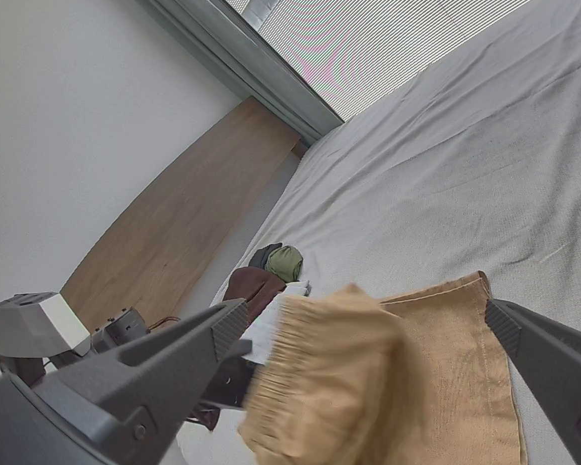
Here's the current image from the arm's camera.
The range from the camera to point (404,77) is 39.5 inches.
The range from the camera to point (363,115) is 41.8 inches.
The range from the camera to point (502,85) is 13.9 inches.
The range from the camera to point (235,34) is 43.9 inches.
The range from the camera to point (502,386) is 6.5 inches.
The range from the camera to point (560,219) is 6.8 inches.
